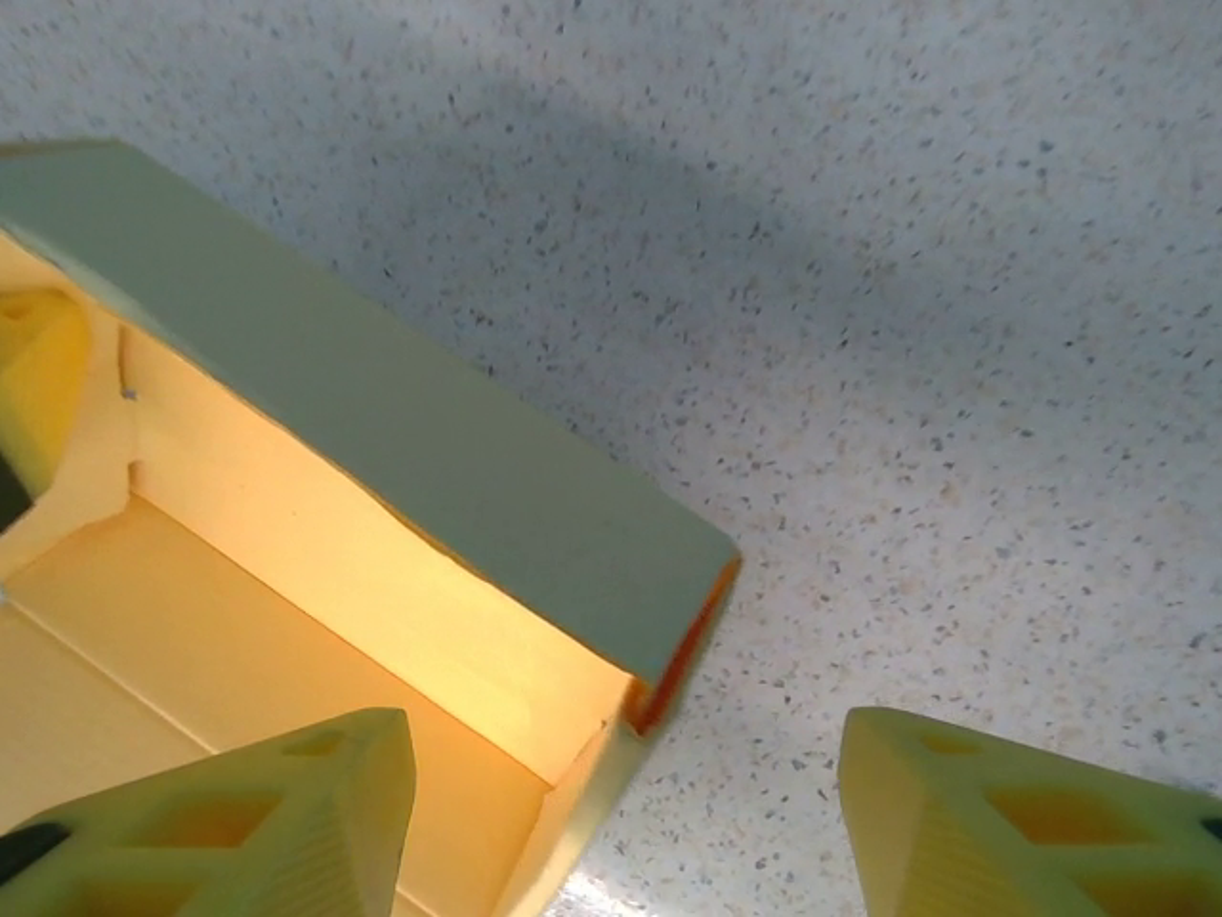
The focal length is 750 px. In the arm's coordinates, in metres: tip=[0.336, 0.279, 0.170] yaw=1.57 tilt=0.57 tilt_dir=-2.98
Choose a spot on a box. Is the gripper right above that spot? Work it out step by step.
Box: pixel (294, 520)
Going straight down, the gripper lands at: (628, 734)
Error right in the picture ≈ -0.088 m
Error up in the picture ≈ 0.032 m
Picture right, in the arm's axes = (cos(yaw), sin(yaw)) = (cos(1.57), sin(1.57)) = (0.001, 1.000)
Picture up, in the arm's axes = (-sin(yaw), cos(yaw)) = (-1.000, 0.001)
Move = error right × picture right + error up × picture up = -0.088 × (0.001, 1.000) + 0.032 × (-1.000, 0.001) = (-0.032, -0.088) m
Target = tip + move = (0.336, 0.279) + (-0.032, -0.088) = (0.304, 0.191) m
Distance to move = √((-0.032)² + (-0.088)²) = 0.094 m
Lined up (within 0.02 m)? 0.094 ≥ 0.02, so no
